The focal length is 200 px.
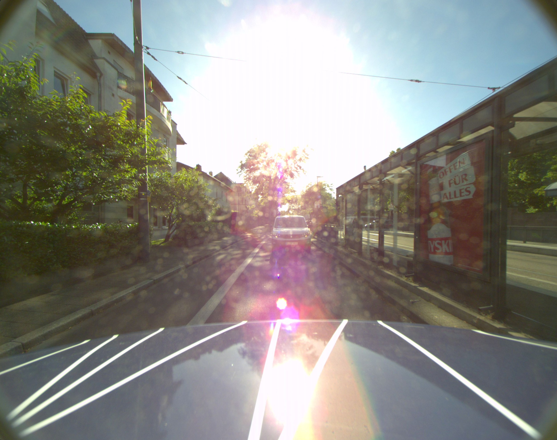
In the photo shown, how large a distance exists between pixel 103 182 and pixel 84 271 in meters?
2.72

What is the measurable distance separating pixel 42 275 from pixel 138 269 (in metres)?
2.35

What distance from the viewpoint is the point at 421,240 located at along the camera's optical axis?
3.47 metres

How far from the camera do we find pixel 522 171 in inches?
1033

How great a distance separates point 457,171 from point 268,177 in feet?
107

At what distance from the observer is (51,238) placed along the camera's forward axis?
3996 millimetres

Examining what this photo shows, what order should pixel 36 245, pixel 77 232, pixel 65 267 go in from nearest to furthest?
pixel 36 245 → pixel 65 267 → pixel 77 232

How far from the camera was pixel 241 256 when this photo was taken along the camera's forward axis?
351 inches

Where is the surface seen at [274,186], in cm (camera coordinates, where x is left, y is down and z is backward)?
(103, -677, -3675)

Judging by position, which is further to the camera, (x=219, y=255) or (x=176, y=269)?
(x=219, y=255)

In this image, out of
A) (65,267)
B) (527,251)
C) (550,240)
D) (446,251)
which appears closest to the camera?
(446,251)

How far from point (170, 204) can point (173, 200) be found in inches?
13.4

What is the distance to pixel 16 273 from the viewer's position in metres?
3.49

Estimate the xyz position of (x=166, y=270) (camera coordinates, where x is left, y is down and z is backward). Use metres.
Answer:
(3.59, 1.53, -6.21)

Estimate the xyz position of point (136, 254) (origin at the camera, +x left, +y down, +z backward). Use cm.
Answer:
(459, 103, -630)

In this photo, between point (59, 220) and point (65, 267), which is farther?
point (59, 220)

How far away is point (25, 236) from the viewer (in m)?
3.58

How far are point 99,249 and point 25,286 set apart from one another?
4.92 feet

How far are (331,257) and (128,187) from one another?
7193 millimetres

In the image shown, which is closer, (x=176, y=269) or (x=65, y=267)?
(x=65, y=267)

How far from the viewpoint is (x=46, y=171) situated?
422 centimetres

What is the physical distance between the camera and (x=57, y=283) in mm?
4163

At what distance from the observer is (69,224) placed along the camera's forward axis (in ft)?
22.4
